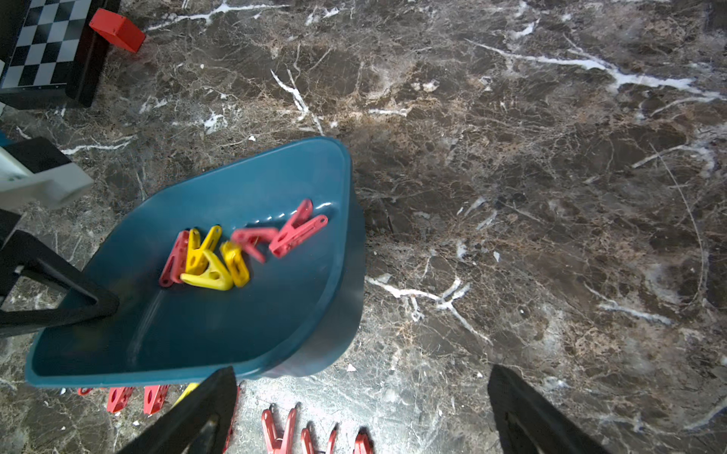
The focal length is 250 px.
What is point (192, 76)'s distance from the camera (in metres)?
0.340

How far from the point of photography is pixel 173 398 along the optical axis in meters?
0.266

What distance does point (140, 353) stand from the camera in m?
0.218

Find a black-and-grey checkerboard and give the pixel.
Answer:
[39,43]

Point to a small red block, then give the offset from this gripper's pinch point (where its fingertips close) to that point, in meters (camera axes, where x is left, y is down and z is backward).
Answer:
(118, 29), offset (0.327, -0.308, -0.250)

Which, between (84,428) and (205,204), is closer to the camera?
(205,204)

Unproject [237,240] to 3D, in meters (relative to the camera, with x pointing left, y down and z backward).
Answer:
(0.119, 0.006, -0.249)

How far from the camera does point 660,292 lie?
0.668 ft

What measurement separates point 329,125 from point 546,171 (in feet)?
0.726

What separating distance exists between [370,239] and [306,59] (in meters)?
0.224

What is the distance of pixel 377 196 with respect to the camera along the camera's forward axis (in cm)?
26.2

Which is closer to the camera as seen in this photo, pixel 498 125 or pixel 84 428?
pixel 498 125

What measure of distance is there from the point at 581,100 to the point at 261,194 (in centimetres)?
31.4

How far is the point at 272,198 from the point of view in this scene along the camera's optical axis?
0.790 ft

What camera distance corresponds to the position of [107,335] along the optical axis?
0.211m

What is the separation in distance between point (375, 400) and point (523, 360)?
0.131 metres

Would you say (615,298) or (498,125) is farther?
(498,125)

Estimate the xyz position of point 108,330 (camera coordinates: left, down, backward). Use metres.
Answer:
(0.211, 0.076, -0.213)

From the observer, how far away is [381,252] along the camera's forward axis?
250 mm
